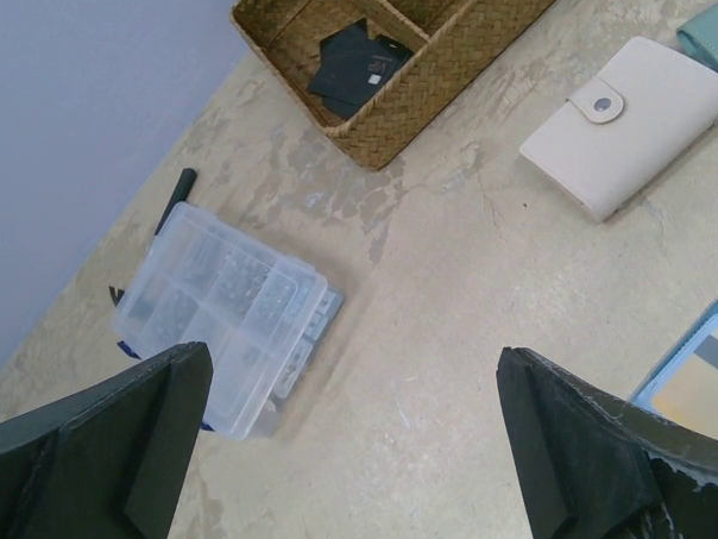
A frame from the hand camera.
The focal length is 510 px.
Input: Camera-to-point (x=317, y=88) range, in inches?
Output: Roughly 19.5 in.
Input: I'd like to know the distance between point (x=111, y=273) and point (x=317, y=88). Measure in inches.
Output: Roughly 12.3 in.
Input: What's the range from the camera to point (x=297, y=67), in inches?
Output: Roughly 20.9 in.
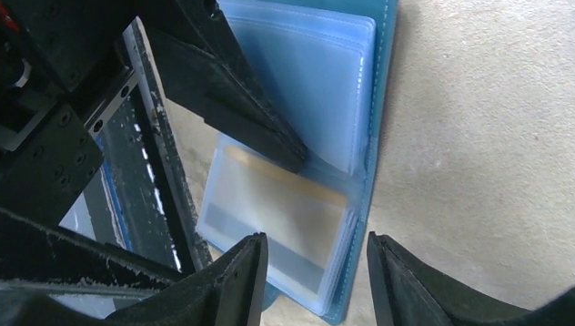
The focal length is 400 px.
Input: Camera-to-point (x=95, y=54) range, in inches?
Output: Roughly 5.6 in.
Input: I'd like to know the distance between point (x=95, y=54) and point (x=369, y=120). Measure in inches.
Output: Roughly 4.0 in.
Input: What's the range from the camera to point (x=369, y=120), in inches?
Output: Roughly 6.1 in.
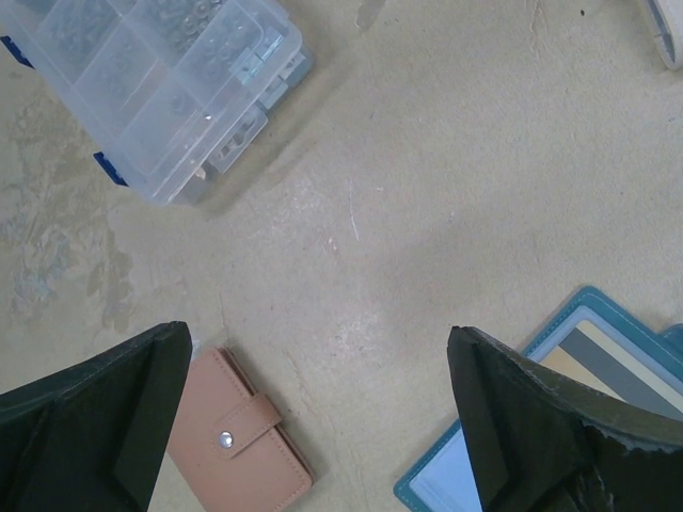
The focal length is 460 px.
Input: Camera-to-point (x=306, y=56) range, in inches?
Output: Roughly 10.9 in.
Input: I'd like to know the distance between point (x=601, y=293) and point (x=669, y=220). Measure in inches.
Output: Roughly 1.9 in.
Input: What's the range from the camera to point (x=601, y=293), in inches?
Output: Roughly 9.2 in.
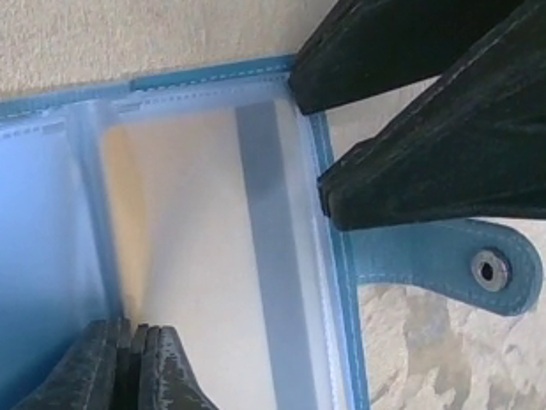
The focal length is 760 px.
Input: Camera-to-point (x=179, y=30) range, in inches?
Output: Roughly 6.5 in.
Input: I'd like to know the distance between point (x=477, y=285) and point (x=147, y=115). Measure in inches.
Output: Roughly 3.3 in.
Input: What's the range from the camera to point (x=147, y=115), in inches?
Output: Roughly 6.0 in.
